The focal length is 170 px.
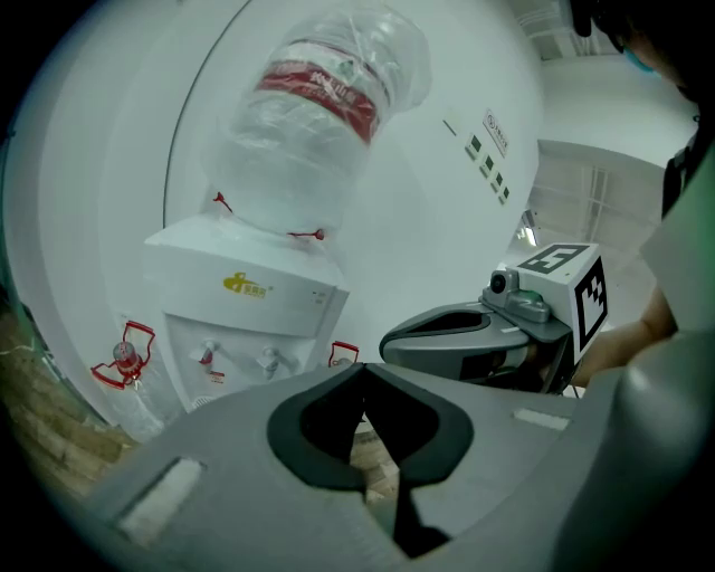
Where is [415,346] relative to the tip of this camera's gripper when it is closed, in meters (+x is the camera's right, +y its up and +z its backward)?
(0.028, 0.012, 0.007)

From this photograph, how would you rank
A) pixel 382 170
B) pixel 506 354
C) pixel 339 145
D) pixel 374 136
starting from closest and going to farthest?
pixel 506 354, pixel 339 145, pixel 374 136, pixel 382 170

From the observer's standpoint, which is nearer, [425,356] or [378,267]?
[425,356]

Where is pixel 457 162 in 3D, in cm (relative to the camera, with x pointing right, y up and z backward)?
(38.2, 47.4, -52.4)

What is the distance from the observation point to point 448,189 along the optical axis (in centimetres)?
56.4

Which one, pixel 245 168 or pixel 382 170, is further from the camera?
pixel 382 170

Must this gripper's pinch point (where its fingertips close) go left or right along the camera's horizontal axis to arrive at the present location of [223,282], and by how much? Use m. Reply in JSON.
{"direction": "left", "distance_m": 0.174}

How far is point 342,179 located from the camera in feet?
0.762

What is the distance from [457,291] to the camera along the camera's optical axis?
872mm

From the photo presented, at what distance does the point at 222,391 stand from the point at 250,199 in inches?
16.52

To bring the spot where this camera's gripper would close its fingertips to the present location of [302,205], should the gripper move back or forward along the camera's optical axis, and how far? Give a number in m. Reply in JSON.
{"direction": "forward", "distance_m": 0.119}

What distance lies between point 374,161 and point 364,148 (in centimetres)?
25.0

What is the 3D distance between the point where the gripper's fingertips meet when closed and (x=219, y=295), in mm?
202

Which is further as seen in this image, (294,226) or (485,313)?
(294,226)

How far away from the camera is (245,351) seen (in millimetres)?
270

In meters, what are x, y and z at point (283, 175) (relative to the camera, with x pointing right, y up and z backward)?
(-0.098, 0.137, -0.184)

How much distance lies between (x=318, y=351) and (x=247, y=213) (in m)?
0.260

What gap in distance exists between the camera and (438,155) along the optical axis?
48.6 centimetres

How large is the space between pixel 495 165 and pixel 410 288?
0.764m

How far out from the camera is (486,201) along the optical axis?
675 millimetres

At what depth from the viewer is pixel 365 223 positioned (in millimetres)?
505

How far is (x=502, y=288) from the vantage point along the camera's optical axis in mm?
121

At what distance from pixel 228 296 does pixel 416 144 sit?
2.093ft

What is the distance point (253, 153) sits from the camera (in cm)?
15.5

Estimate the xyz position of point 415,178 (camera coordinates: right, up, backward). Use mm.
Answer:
(183, 350, -495)

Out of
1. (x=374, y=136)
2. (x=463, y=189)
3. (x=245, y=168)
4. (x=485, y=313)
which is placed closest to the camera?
(x=485, y=313)

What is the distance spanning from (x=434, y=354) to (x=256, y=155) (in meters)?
0.272
